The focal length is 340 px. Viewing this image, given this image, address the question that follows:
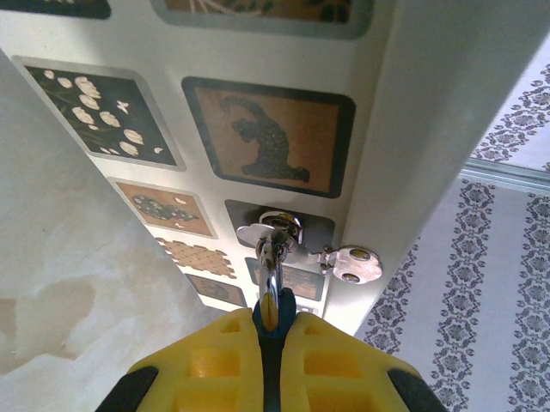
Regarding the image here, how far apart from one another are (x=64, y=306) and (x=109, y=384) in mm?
55

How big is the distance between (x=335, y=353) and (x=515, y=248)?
2.630ft

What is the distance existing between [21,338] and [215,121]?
0.083 metres

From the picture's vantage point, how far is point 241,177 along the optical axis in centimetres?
7.5

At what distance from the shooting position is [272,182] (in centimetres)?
7.3

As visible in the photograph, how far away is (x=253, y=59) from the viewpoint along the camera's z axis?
50 millimetres

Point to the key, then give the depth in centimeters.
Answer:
[271,281], 8.1 centimeters

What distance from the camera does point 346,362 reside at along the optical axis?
7.0cm

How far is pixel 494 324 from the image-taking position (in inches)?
25.83

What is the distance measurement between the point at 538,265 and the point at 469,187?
0.204 metres

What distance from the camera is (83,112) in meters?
0.073

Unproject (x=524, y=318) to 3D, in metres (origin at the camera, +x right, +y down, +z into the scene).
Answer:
(0.498, 0.215, 0.652)

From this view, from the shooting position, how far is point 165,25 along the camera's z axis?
5.0cm

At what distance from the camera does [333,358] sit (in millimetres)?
72

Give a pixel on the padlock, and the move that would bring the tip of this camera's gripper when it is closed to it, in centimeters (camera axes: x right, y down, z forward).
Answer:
(270, 251), offset (-0.1, -2.4, -0.9)

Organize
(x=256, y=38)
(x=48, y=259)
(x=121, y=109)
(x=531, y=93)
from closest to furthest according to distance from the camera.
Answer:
(x=256, y=38) < (x=121, y=109) < (x=48, y=259) < (x=531, y=93)

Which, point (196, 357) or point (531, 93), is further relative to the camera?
point (531, 93)

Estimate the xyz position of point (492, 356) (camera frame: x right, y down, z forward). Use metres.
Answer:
(0.428, 0.283, 0.639)

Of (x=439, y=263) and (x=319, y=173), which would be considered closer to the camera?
(x=319, y=173)
